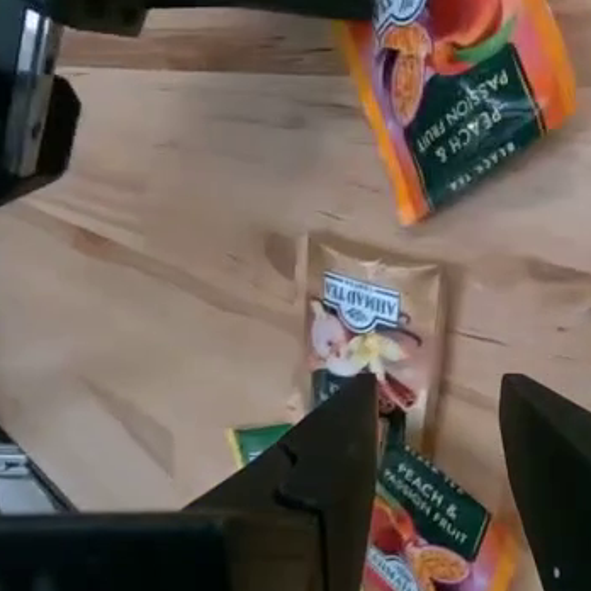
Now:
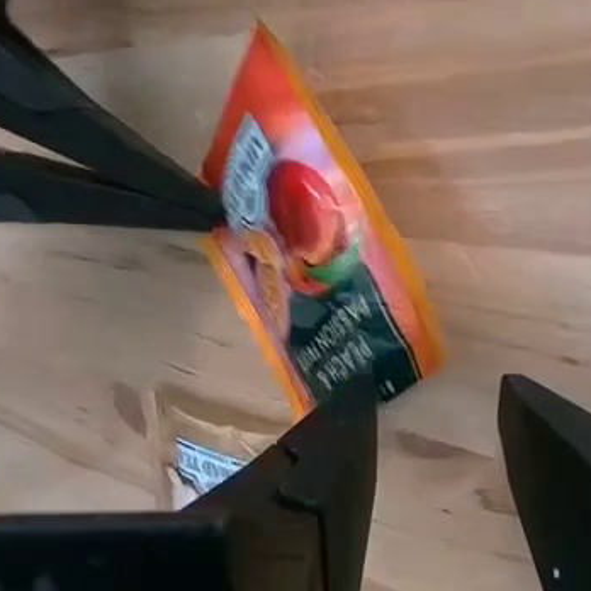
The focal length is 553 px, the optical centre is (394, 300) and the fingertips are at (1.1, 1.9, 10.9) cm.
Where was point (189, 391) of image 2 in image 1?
[340, 234]
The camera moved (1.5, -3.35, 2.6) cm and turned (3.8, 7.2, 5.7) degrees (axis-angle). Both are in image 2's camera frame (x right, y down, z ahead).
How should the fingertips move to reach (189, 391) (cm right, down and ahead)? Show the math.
In image 1: (340, 234)
Lens distortion: small
Without the rotation = (340, 234) rotated by (-3.8, -7.2, -5.7) degrees = (265, 279)
Parallax in y = 279 - 391 = -112 px
Pixels from centre = 279 - 300 = -21 px
Depth = (focal length * move down - pixels from centre * move ahead) / parallax = (553 * (-3.35) - (-21) * 2.6) / (-112) = (-1852.55 - (-54.6)) / (-112) = -1797.95 / (-112) = 16.1 cm
Right of the camera = (x - centre x) * depth / focal length = (189 - 394) * 16.1 / 553 = -6.0 cm
Down from the camera = (y - centre y) * depth / focal length = (391 - 300) * 16.1 / 553 = 2.6 cm
Offset = (right, down, depth) - fingertips = (-6.0, 2.6, 16.1) - (1.1, 1.9, 10.9) = (-7.1, 0.7, 5.2) cm
Would closing now pinch that exact spot? no
